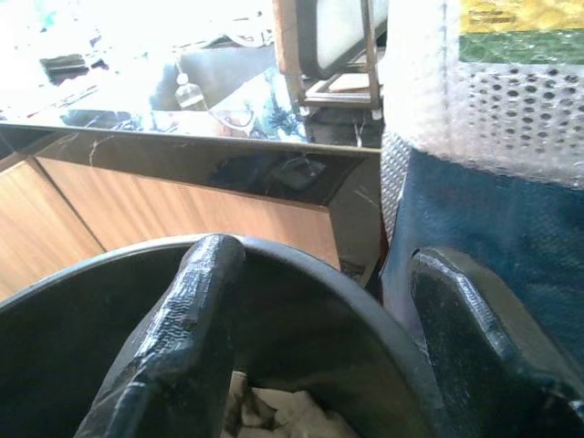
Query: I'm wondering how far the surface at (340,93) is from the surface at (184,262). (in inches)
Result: About 17.0 in.
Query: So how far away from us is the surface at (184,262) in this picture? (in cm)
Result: About 8.2 cm.
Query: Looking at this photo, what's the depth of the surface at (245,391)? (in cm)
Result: About 27.6 cm.
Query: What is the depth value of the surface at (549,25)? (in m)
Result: About 0.151 m.
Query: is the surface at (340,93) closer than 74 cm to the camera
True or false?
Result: True.
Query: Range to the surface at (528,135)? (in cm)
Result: About 18.7 cm.
